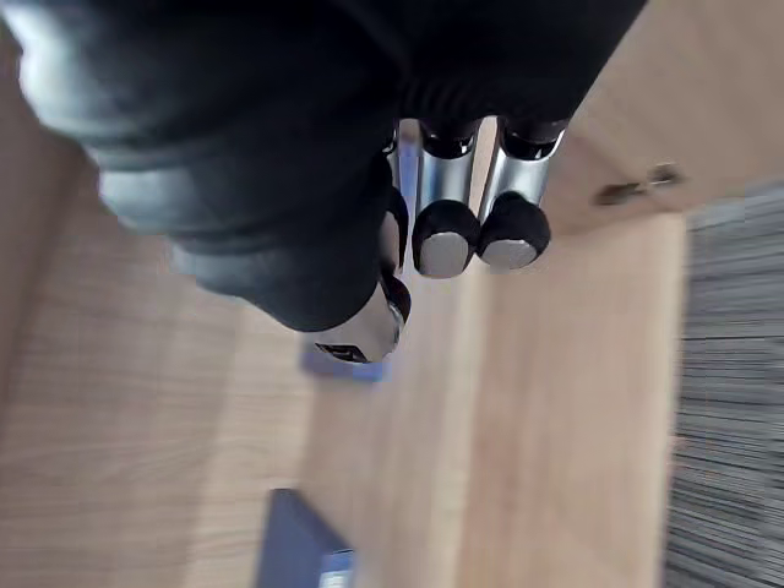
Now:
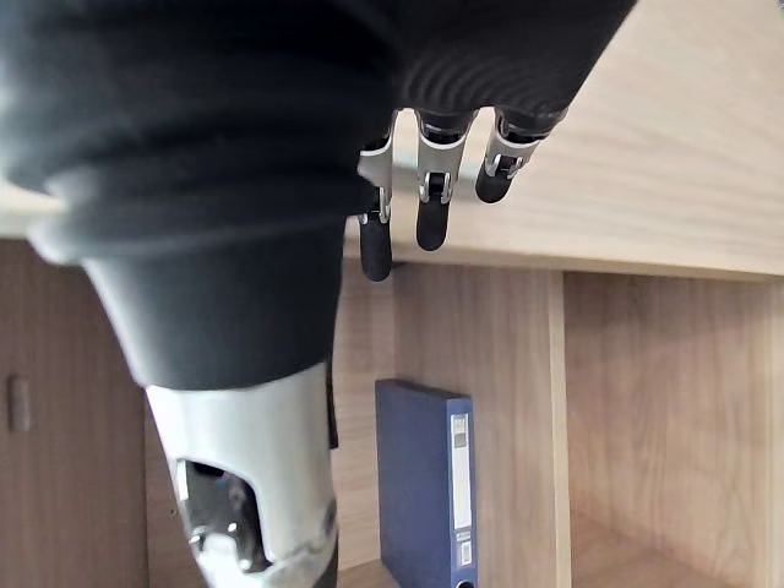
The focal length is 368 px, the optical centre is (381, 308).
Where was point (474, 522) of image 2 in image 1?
out of view
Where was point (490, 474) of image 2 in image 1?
out of view
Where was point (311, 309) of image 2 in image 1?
on the gripper
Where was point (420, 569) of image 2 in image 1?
out of view
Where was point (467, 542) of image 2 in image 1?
out of view
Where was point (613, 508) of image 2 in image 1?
out of view
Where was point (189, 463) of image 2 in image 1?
moved
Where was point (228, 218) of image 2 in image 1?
on the gripper
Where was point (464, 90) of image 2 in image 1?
on the gripper
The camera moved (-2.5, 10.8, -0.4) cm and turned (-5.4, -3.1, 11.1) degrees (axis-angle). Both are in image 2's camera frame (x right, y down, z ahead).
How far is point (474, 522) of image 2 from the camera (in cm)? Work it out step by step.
In image 1: out of view, so can't triangulate
Depth: about 43.6 cm
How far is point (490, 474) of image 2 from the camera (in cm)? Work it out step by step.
In image 1: out of view, so can't triangulate
Depth: about 41.5 cm
